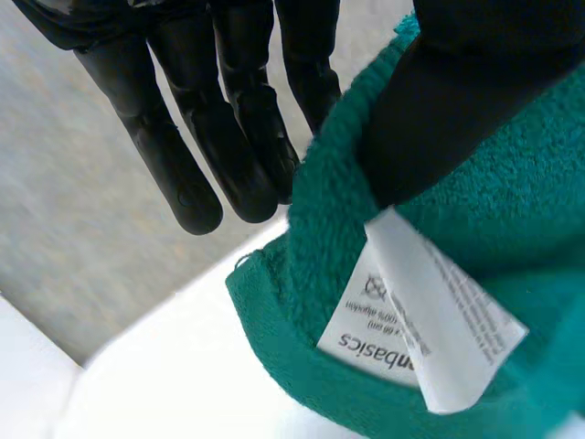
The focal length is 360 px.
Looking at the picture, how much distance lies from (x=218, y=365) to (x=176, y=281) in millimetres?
319

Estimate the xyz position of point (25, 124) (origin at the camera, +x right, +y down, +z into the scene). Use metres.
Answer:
(-0.435, -0.159, 0.576)

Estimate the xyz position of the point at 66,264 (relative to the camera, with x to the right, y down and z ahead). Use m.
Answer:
(-0.408, 0.076, 0.640)

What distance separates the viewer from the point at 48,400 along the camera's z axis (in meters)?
0.544

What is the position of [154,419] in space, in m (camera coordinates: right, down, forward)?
(-0.162, 0.229, 0.415)

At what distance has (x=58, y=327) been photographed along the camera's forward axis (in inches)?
25.79

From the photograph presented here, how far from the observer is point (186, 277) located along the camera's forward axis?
719 mm

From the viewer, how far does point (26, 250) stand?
0.614 m

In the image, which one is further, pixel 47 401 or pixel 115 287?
pixel 115 287

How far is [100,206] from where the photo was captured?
2.095 ft

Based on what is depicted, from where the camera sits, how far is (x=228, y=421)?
13.74 inches

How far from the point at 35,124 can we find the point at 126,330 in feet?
1.306

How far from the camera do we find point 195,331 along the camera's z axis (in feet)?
1.750

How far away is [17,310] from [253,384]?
0.500 m

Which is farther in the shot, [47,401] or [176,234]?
[176,234]

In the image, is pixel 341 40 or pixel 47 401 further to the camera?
pixel 341 40

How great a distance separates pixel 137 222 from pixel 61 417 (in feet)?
1.073

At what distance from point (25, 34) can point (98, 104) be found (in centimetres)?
13.6

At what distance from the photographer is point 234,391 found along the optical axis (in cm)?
37.8

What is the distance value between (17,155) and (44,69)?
0.144 metres

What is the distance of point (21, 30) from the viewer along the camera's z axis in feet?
1.806
